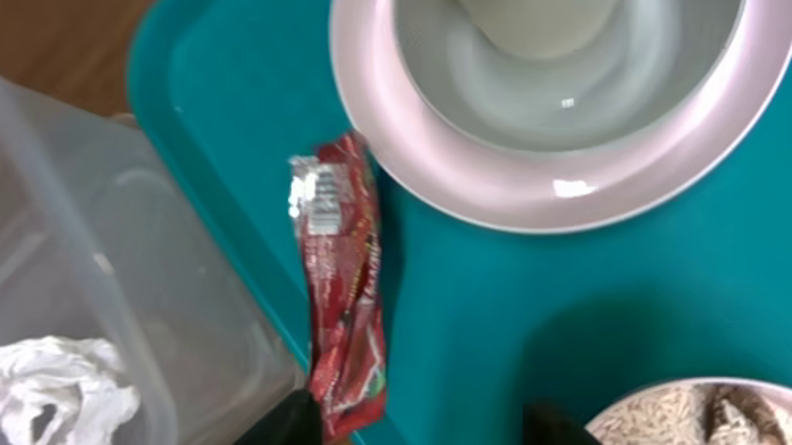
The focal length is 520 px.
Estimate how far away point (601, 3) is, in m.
0.173
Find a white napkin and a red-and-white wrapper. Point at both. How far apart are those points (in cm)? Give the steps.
White napkin: at (57, 372), depth ~ 27.9 cm
Red-and-white wrapper: at (335, 201), depth ~ 22.6 cm
Gap in the image plane ~ 18.5 cm
Depth gap = 27.9 - 22.6 = 5.3 cm
Straight-line distance = sqrt(gap in the image plane**2 + depth gap**2) = sqrt(18.5**2 + 5.3**2) = 19.2 cm
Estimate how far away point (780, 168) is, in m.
0.200
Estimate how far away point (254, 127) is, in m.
0.268
